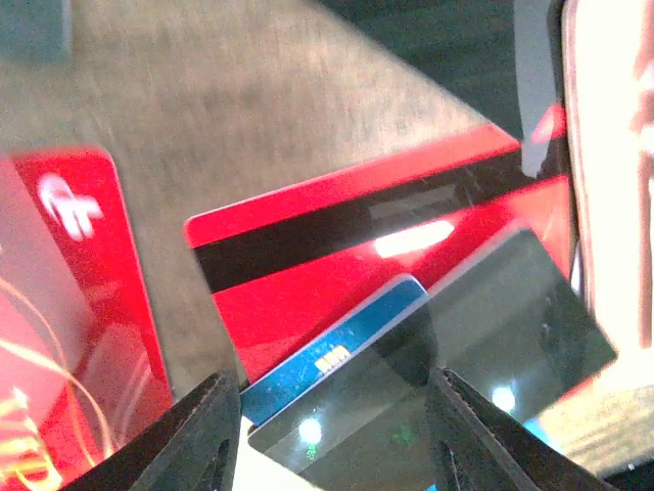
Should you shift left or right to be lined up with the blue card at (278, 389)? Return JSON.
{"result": "left"}
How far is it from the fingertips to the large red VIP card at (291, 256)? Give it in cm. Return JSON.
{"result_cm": 3.5}
